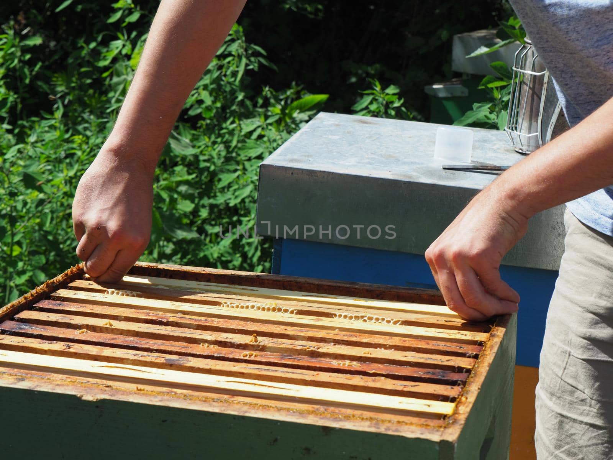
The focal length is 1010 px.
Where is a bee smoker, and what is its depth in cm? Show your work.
Location: (531, 103)
Endpoints: (526, 38), (534, 150)
Size in pixels = √((534 − 526)² + (150 − 38)²) = 112 px
Physical size ≈ 19.3 cm
Depth = focal length × physical size ÷ size in pixels = 1010 × 19.3 ÷ 112 = 174.0 cm
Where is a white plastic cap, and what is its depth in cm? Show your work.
Location: (453, 144)
Endpoints: (436, 139), (472, 149)
Size in pixels = √((472 − 436)² + (149 − 139)²) = 37 px
Physical size ≈ 6.2 cm
Depth = focal length × physical size ÷ size in pixels = 1010 × 6.2 ÷ 37 = 169.2 cm
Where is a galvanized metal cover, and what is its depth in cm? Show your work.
Location: (384, 189)
Endpoints: (262, 171), (561, 213)
Size in pixels = √((561 − 262)² + (213 − 171)²) = 302 px
Physical size ≈ 47.4 cm
Depth = focal length × physical size ÷ size in pixels = 1010 × 47.4 ÷ 302 = 158.5 cm
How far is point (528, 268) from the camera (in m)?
1.551
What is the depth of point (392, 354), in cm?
121.2
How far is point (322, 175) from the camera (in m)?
1.574
